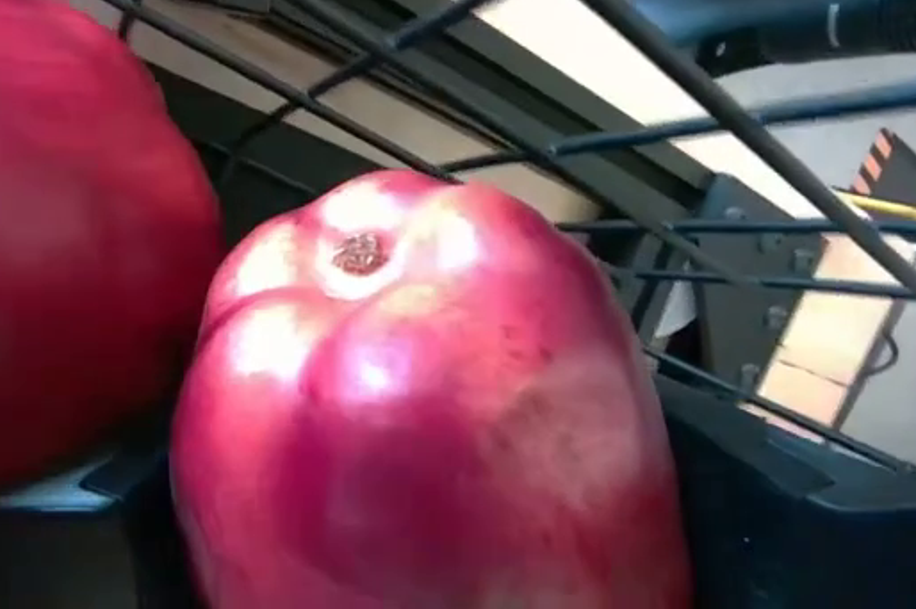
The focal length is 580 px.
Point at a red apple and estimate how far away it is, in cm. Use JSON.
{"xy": [428, 412], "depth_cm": 5.7}
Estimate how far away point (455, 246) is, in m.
0.07
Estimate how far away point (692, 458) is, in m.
0.08
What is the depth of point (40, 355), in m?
0.07
